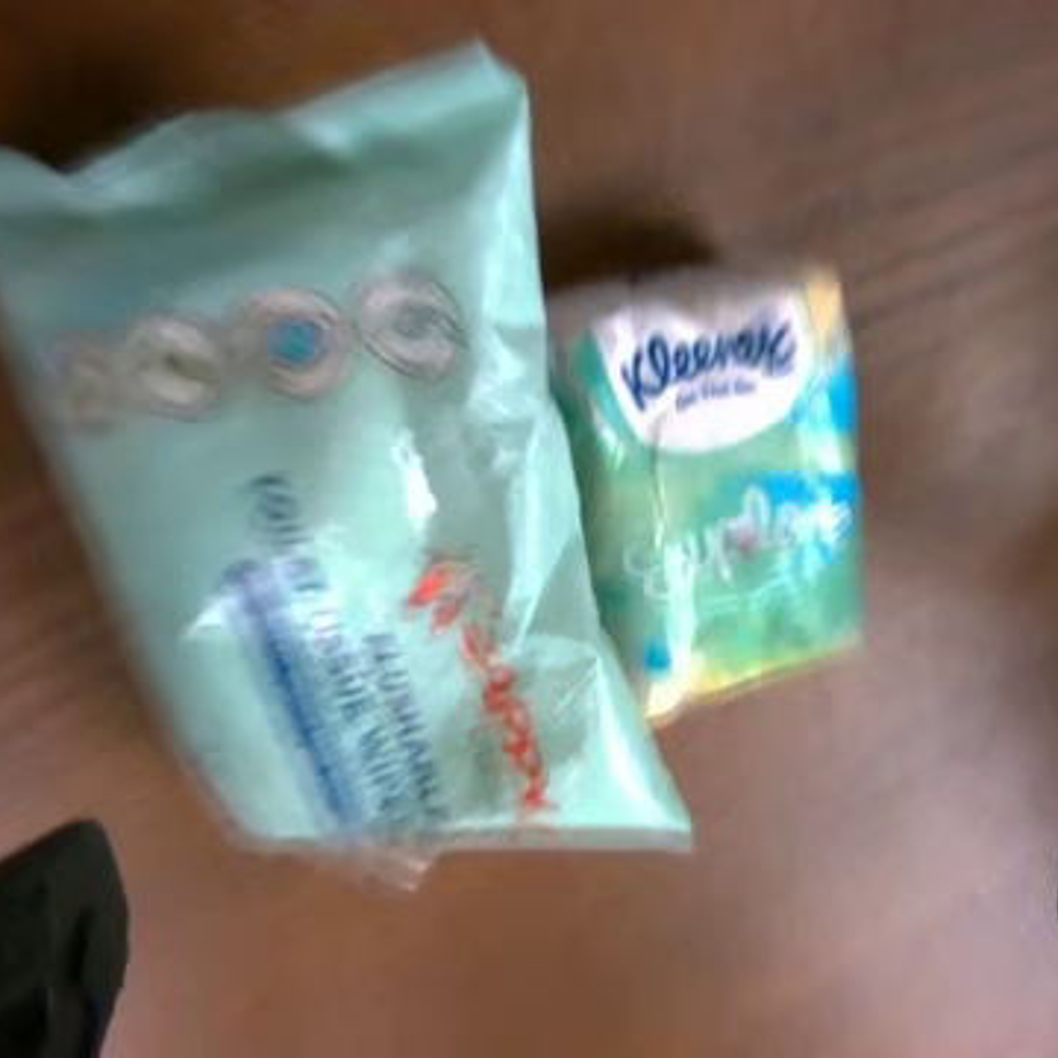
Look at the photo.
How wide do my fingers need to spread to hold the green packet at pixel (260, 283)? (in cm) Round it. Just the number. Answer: 6
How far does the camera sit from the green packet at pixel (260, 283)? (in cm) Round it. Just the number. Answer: 11
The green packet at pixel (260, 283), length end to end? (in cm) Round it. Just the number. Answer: 11
